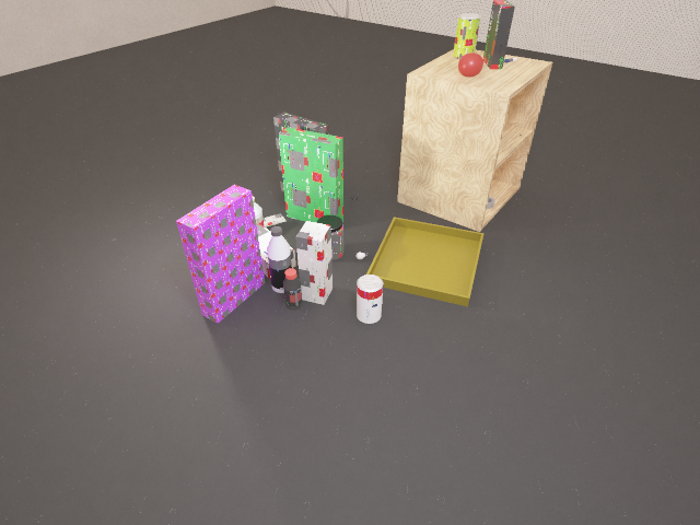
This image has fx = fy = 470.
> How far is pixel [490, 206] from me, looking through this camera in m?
From where the picture was taken, pixel [490, 206] is about 1.65 meters away.
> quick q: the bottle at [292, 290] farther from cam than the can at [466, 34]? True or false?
False
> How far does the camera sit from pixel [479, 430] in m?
Pixel [479, 430] is at a depth of 1.02 meters.
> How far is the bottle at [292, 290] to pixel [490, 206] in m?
The real-world distance between the bottle at [292, 290] and pixel [490, 206] is approximately 0.79 meters.
